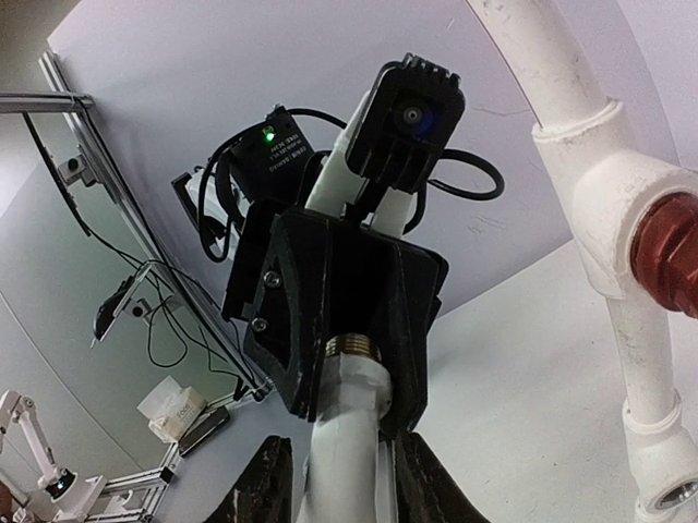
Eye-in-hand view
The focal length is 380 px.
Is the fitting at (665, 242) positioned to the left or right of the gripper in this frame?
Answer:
right
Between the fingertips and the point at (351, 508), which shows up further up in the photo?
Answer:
the fingertips
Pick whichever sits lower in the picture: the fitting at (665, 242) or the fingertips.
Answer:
the fingertips
